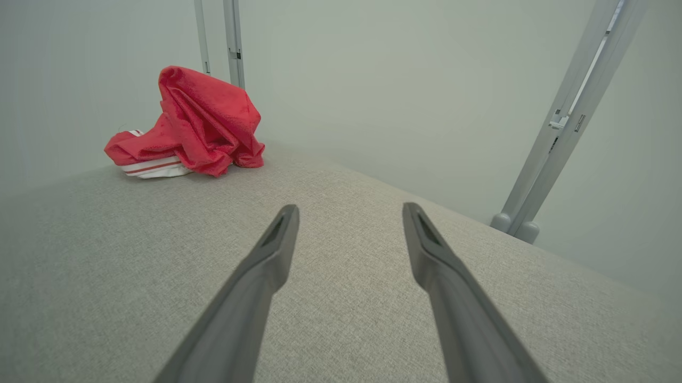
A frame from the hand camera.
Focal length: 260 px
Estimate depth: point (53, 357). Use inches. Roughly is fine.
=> 7
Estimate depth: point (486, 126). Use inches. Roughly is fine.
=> 20
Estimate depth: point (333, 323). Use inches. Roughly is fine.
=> 8
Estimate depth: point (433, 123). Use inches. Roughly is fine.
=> 23
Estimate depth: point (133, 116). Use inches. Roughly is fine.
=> 27
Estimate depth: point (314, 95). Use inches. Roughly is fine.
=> 29
